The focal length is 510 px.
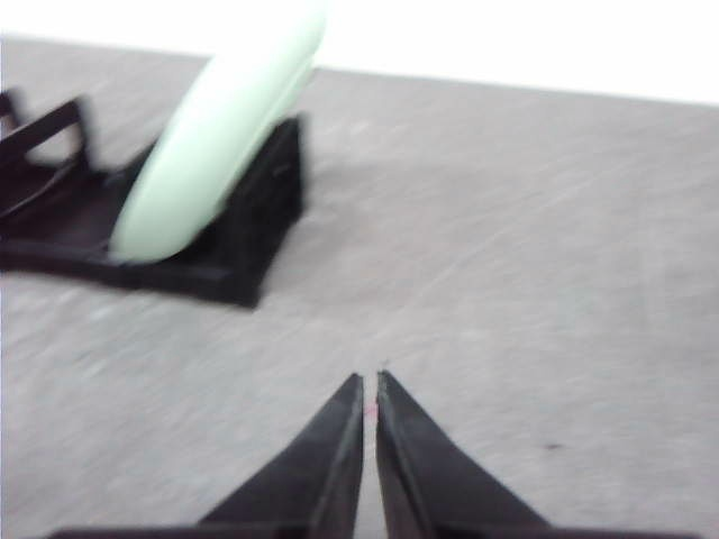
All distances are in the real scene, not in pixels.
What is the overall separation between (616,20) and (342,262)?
1.584ft

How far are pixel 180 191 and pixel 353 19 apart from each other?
0.504 m

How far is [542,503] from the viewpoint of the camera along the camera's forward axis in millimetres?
221

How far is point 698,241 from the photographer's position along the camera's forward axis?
384 mm

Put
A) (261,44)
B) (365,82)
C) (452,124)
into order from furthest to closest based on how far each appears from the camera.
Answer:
(365,82) > (452,124) > (261,44)

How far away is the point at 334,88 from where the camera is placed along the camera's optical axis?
0.604m

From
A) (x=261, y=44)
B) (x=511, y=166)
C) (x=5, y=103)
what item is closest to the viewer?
(x=261, y=44)

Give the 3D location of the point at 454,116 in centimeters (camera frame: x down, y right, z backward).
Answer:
(-16.6, 9.3, -55.6)

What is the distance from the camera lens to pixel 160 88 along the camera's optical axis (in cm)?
57.8

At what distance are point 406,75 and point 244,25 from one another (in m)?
0.477

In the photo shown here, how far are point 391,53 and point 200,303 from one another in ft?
1.559

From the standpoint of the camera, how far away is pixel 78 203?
380 mm

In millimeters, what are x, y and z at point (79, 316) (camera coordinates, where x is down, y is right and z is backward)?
(28, -168, -296)

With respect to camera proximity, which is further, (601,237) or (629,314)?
(601,237)

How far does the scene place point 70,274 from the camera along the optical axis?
314mm

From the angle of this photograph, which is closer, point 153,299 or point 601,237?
point 153,299

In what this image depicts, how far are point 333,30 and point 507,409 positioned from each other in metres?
0.554

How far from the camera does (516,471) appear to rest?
0.762 feet

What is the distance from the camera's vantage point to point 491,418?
0.253 metres

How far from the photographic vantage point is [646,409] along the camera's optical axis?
0.262 m

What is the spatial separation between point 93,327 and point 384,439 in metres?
0.247

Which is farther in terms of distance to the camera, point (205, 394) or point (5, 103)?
point (5, 103)

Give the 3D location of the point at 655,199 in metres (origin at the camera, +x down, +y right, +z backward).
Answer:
(-0.058, 0.242, -0.433)
